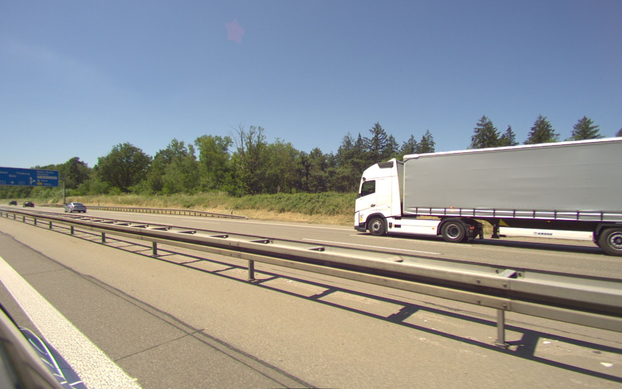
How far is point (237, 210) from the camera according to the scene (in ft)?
132

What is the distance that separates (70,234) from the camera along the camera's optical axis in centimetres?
1368

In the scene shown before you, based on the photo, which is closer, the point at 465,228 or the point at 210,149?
the point at 465,228

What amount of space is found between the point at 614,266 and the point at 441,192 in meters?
6.79

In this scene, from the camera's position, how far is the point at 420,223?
15.3m

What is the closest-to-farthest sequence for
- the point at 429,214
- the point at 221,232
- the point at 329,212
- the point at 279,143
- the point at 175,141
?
the point at 429,214
the point at 221,232
the point at 329,212
the point at 279,143
the point at 175,141

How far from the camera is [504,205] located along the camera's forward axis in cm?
1302

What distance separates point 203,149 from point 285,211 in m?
41.7

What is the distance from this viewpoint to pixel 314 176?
3128 inches

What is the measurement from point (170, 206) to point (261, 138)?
27.2 meters

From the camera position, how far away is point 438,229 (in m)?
15.7

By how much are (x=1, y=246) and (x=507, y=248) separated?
57.2 feet

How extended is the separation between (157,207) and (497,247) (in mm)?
53061

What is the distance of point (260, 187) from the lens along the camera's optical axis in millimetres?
71998

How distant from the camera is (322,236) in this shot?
15871mm

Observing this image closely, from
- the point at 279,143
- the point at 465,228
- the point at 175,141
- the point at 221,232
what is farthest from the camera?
the point at 175,141

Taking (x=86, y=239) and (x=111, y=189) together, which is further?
(x=111, y=189)

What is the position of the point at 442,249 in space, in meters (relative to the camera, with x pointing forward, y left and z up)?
(11.30, -4.76, -1.90)

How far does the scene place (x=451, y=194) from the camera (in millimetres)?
14367

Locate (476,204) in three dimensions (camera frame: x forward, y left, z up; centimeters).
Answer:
(1390, -733, -45)

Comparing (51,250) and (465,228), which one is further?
(465,228)

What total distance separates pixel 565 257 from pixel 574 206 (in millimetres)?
2667

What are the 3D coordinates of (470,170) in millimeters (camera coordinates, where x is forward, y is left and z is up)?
(13921, -7071, 958)
